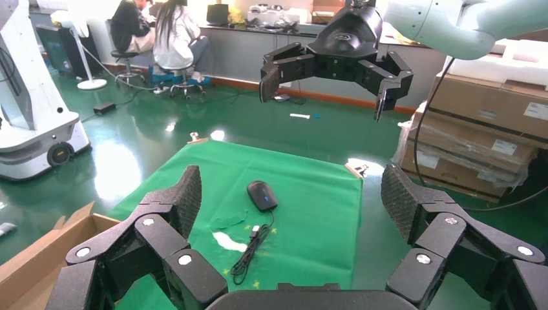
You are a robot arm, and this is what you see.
The depth of the spot at pixel (486,278) is 10 cm.
